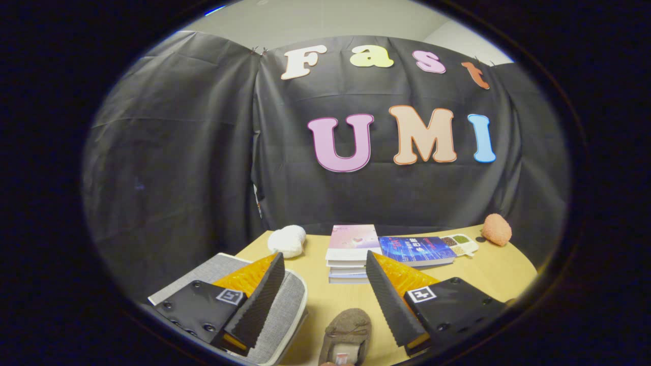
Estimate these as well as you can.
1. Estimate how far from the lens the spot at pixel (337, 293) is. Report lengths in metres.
0.371 m or so.
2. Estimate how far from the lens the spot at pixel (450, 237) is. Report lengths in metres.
0.551 m or so.
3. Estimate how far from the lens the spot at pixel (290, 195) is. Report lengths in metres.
0.889 m or so.
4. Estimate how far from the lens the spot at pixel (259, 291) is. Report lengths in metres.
0.076 m or so.
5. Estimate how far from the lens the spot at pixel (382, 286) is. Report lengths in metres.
0.093 m or so.
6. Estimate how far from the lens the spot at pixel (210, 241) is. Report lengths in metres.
0.554 m or so.
